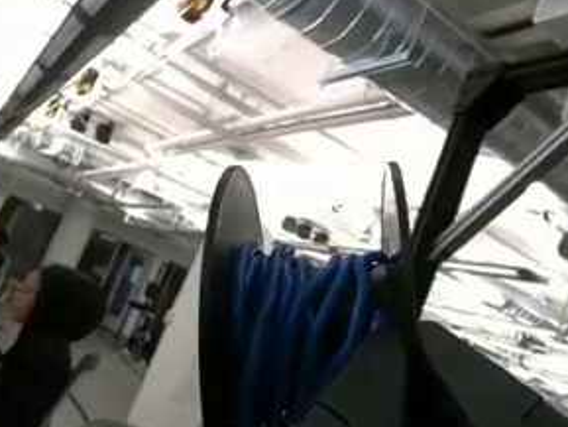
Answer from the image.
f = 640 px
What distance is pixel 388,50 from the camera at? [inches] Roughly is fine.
Roughly 110 in.
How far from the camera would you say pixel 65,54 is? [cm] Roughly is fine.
Roughly 333 cm.
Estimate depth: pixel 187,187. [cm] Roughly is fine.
Roughly 580 cm.
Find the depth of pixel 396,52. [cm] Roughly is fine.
Roughly 279 cm.
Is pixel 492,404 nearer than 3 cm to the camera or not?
No.
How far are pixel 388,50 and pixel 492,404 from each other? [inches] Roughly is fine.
Roughly 113 in.
